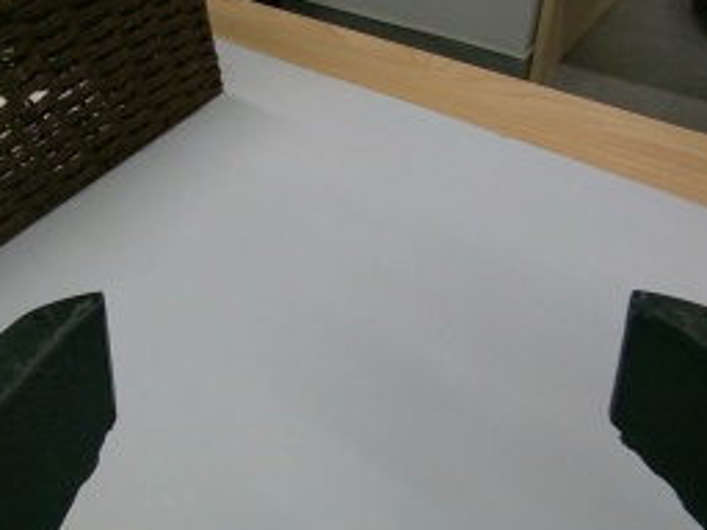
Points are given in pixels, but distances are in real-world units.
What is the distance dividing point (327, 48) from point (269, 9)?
98 millimetres

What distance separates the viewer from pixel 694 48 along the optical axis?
1.569m

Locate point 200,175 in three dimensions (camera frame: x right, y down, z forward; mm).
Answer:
(-96, -56, 369)

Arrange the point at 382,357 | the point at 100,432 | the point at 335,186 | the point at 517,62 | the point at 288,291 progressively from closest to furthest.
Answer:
the point at 100,432, the point at 382,357, the point at 288,291, the point at 335,186, the point at 517,62

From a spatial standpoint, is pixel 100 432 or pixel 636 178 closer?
pixel 100 432

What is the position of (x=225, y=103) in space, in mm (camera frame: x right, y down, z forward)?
(-92, -115, 422)

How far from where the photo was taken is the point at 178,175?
14.57 inches

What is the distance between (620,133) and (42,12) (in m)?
0.356

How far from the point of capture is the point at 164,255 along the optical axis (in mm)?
322

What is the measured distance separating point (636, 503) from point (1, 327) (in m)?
0.298

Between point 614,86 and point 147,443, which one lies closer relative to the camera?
point 147,443

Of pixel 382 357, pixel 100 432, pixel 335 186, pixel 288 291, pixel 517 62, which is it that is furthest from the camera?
pixel 517 62

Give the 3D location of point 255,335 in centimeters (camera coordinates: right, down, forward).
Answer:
(-4.7, 3.4, 28.3)

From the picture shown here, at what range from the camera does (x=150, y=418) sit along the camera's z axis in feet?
0.835

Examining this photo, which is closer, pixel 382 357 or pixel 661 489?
pixel 661 489

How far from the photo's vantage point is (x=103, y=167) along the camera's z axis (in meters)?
0.370

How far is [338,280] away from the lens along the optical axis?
0.305m

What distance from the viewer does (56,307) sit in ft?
0.277

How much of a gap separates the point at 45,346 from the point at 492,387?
21.5 cm

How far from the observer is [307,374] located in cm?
26.7

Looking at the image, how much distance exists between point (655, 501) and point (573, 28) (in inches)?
61.15

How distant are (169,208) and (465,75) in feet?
0.830

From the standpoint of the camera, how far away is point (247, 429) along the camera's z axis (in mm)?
250
